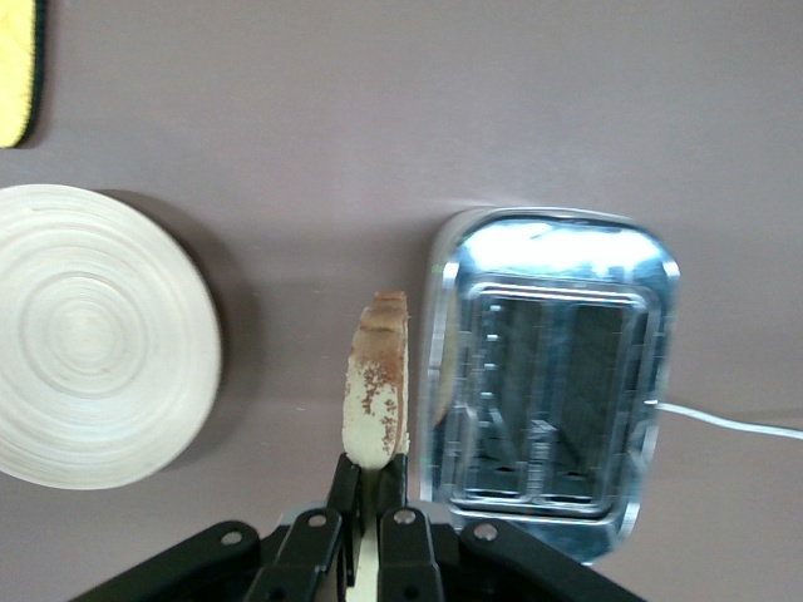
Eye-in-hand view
Input: What width must the gripper clear to close on the toast near column 377, row 388? Measure in mm. Return JSON.
Output: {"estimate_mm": 20}
